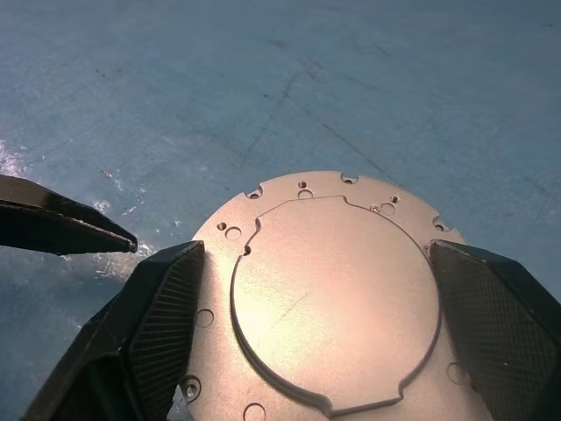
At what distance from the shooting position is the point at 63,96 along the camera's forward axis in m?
0.220

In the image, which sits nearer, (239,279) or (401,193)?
(239,279)

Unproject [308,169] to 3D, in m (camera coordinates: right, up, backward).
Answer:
(0.017, 0.022, -0.182)

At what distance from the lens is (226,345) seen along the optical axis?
0.280 ft

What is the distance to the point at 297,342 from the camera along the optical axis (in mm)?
81

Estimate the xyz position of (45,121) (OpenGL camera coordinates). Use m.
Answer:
(-0.140, 0.054, -0.207)

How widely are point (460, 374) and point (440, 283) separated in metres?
0.022

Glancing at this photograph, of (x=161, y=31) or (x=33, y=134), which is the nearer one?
(x=33, y=134)

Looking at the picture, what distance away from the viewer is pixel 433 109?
0.202 m

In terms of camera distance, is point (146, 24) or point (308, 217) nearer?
point (308, 217)

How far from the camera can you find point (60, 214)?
0.116 meters

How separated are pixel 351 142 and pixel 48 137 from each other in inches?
6.83

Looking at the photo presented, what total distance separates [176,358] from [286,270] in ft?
0.112

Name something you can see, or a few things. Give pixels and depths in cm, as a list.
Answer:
- lid (324,297): 8.9 cm

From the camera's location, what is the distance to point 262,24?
0.816 ft

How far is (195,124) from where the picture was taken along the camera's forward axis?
20.0 centimetres

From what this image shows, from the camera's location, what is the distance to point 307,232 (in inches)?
3.95

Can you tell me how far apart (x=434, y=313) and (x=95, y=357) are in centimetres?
7.6
